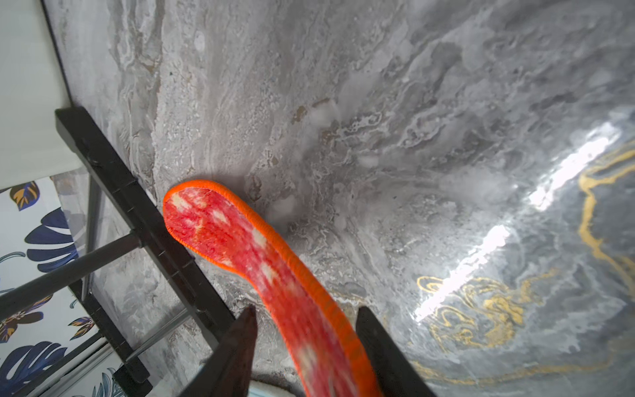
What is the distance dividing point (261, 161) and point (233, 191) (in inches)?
1.63

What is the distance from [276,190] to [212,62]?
0.286 ft

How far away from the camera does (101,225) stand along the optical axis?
1.198 ft

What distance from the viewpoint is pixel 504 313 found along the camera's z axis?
0.353ft

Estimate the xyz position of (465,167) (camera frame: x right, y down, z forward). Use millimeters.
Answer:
(68, -11, 96)

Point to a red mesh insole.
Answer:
(240, 240)

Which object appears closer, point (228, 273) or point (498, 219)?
point (498, 219)

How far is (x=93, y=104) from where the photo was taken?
0.242 metres

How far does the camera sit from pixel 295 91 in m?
0.122

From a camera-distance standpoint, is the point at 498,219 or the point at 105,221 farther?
the point at 105,221

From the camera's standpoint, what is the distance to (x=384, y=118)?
0.344 feet

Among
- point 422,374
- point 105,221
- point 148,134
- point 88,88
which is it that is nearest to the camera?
point 422,374

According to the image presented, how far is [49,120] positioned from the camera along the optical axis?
0.808 ft

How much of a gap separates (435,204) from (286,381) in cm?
24.1

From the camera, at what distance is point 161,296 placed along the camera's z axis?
34.0 centimetres

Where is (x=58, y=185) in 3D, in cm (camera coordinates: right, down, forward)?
(-46.0, -1.4, 40.8)

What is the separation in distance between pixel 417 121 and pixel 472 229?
0.172ft

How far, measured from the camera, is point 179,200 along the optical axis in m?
0.200
